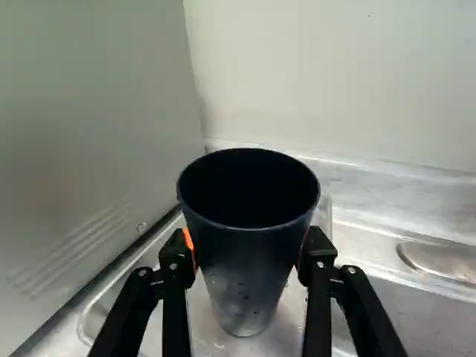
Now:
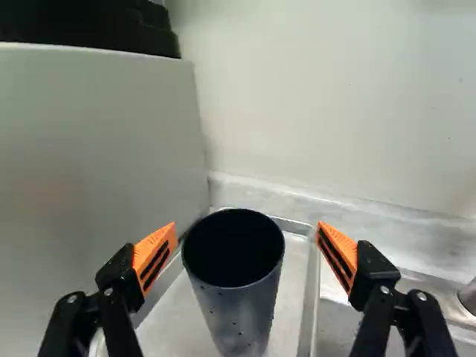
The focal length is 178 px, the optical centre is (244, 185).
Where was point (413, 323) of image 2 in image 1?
on the gripper
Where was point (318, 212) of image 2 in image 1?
[330, 176]
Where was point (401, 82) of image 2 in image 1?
[432, 12]
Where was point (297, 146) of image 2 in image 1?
[306, 100]
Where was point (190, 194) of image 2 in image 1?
[185, 158]
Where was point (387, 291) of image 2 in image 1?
on the gripper
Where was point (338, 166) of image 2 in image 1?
[353, 121]
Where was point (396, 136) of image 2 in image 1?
[424, 80]
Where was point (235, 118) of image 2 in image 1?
[234, 70]
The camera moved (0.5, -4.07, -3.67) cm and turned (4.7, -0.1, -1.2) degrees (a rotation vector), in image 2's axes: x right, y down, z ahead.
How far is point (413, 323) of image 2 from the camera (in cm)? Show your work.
Match in image 1: it moves with the camera, so can't triangulate
Estimated depth ≈ 9.6 cm
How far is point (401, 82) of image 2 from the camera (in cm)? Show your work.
Match in image 1: (432, 12)
Lens distortion: too large to triangulate
Estimated depth ≈ 25.0 cm
